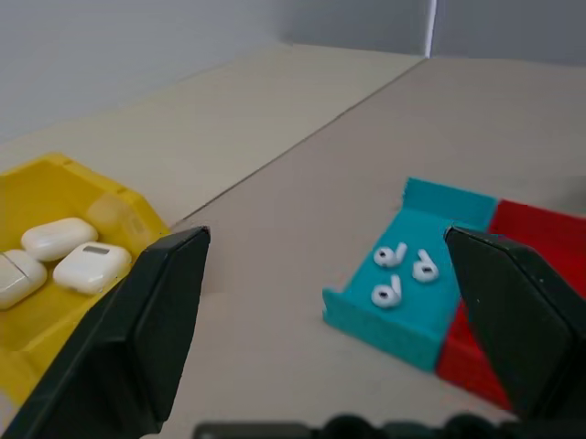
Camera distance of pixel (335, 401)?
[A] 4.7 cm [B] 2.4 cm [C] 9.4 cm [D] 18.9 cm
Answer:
D
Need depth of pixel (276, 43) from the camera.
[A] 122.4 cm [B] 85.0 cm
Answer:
B
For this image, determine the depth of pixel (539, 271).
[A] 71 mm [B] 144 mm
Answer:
A
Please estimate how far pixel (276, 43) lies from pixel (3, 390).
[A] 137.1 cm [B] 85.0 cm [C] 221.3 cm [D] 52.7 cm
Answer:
B
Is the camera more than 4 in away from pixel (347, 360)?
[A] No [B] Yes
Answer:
B
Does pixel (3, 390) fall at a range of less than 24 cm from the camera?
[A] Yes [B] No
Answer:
A
